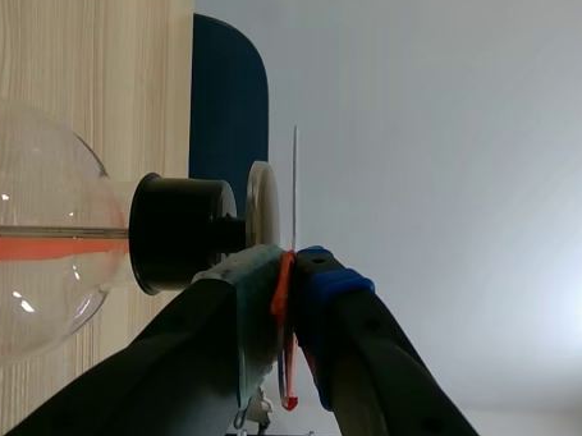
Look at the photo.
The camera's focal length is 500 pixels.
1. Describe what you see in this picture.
Dark gripper fingers with blue and orange-red material on them hold a thin, upright item beside a clear rounded object with a black end and a pale disc, with a light wood-grain surface, a dark blue shape and a plain pale grey area around them.
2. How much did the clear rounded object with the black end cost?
Can't tell from the photo.
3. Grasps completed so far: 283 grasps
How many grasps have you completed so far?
I have completed 283 grasps so far.
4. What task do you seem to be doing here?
I seem to be handling a thin item next to a clear rounded object with a black end.
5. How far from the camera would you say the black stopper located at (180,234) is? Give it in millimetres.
150 millimetres
